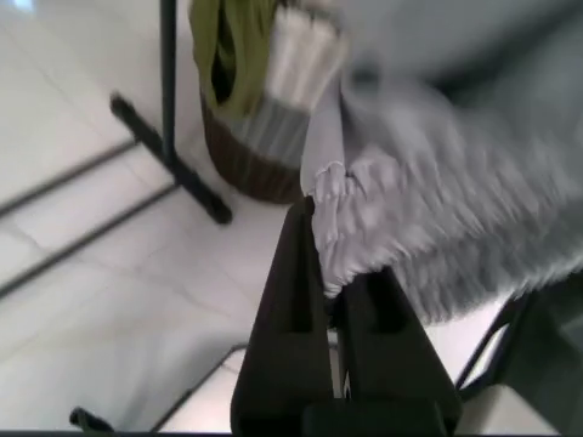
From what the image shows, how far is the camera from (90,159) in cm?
87.9

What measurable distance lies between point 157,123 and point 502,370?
90.7 centimetres

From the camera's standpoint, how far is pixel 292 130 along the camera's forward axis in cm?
70.5

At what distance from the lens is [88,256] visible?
0.777 m

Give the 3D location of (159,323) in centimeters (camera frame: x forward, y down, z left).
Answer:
(75.9, 20.4, 25.4)

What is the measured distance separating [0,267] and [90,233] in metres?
0.164

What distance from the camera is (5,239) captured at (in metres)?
0.750

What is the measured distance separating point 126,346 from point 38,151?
48.2 cm

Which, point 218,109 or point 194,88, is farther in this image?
point 194,88

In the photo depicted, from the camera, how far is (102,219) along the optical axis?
82.2 centimetres

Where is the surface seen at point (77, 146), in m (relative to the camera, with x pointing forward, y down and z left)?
(0.891, -0.165, 0.487)

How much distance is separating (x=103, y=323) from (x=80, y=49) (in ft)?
2.407

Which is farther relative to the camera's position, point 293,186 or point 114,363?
point 293,186

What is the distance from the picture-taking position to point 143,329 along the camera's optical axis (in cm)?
74.6

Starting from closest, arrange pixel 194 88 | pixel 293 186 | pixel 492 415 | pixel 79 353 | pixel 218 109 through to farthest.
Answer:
pixel 492 415
pixel 218 109
pixel 79 353
pixel 293 186
pixel 194 88

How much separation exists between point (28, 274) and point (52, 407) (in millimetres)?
245

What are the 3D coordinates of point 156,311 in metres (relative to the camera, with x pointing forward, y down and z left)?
(0.767, 0.182, 0.263)

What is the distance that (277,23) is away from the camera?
54.1cm

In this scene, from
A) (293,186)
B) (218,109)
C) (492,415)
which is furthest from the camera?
(293,186)

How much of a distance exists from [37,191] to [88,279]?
0.227 metres

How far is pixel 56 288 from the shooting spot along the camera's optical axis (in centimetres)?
73.5

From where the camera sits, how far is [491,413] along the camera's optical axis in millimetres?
298
